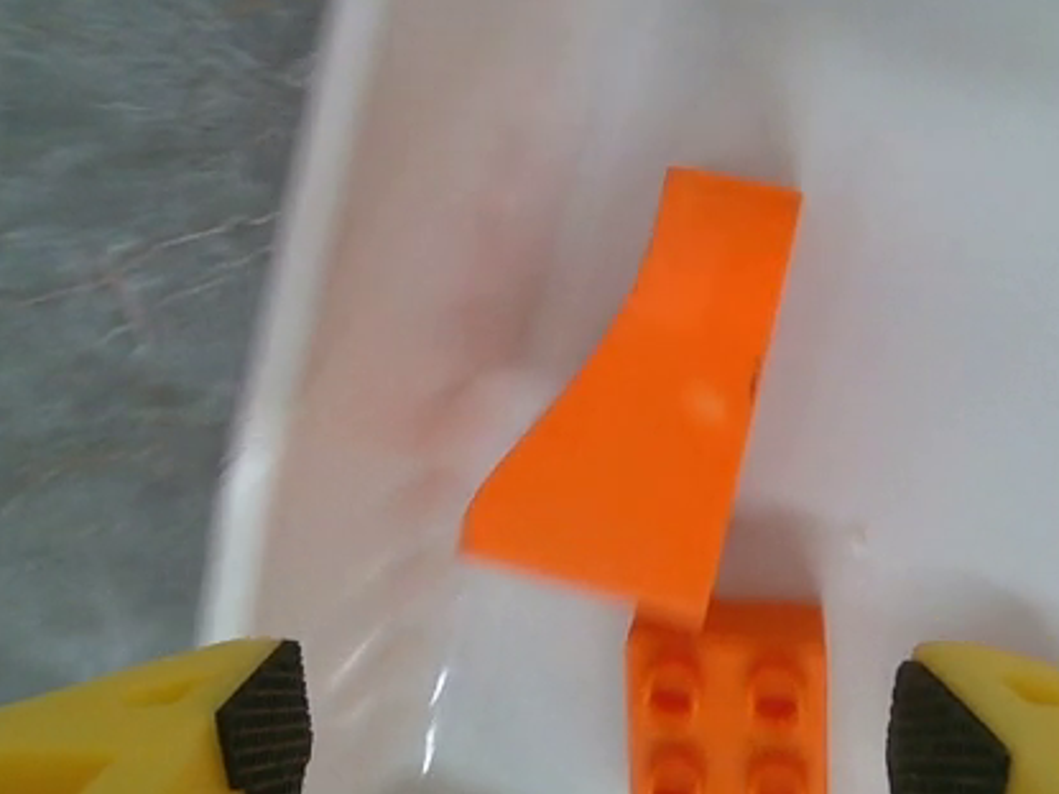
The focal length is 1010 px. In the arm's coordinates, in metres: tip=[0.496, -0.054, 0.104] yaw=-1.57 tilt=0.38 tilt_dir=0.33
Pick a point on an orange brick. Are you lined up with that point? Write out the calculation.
Orange brick: pixel (646, 389)
Going straight down, the gripper lands at: (646, 529)
Offset right in the image ≈ 0.000 m
Offset up in the image ≈ 0.020 m
Image right, in the arm's axes = (cos(yaw), sin(yaw)) = (cos(-1.57), sin(-1.57)) = (0.001, -1.000)
Image up, in the arm's axes = (-sin(yaw), cos(yaw)) = (1.000, 0.001)
Move = offset right · image right + offset up · image up = 0.000 · (0.001, -1.000) + 0.020 · (1.000, 0.001) = (0.020, 0.000) m
New position = tip + move = (0.496, -0.054) + (0.020, 0.000) = (0.516, -0.054) m
Distance to move = √(0.020² + 0.000²) = 0.02000 m
Lined up (within 0.02 m)? 0.02000 ≥ 0.02, so no
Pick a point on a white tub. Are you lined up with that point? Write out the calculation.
White tub: pixel (333, 210)
Going straight down, the gripper lands at: (646, 529)
Offset right in the image ≈ -0.032 m
Offset up in the image ≈ 0.045 m
Image right, in the arm's axes = (cos(yaw), sin(yaw)) = (cos(-1.57), sin(-1.57)) = (0.001, -1.000)
Image up, in the arm's axes = (-sin(yaw), cos(yaw)) = (1.000, 0.001)
Move = offset right · image right + offset up · image up = -0.032 · (0.001, -1.000) + 0.045 · (1.000, 0.001) = (0.045, 0.032) m
New position = tip + move = (0.496, -0.054) + (0.045, 0.032) = (0.541, -0.022) m
Distance to move = √(0.045² + 0.032²) = 0.055 m
Lined up (within 0.02 m)? 0.055 ≥ 0.02, so no
